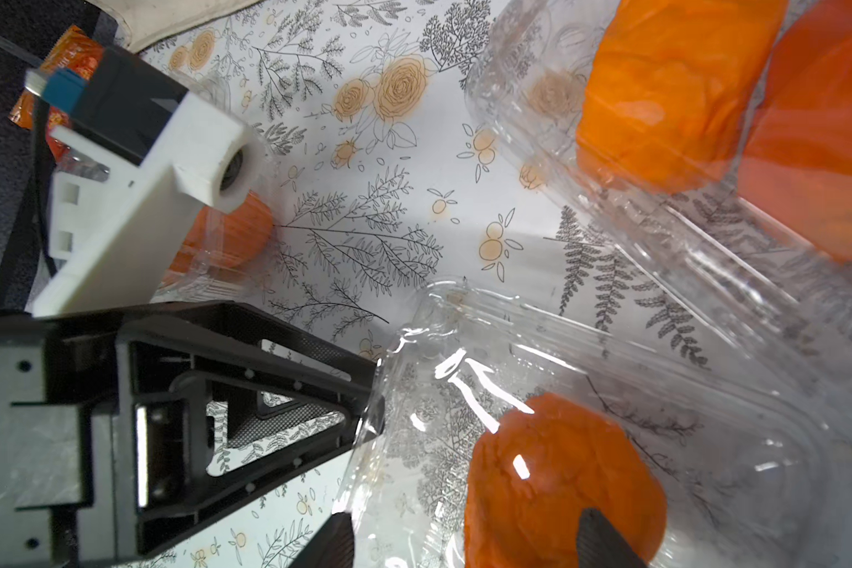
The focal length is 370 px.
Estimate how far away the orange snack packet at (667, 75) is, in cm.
12.2
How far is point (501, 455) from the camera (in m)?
0.128
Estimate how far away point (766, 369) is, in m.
0.141
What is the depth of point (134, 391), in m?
0.111
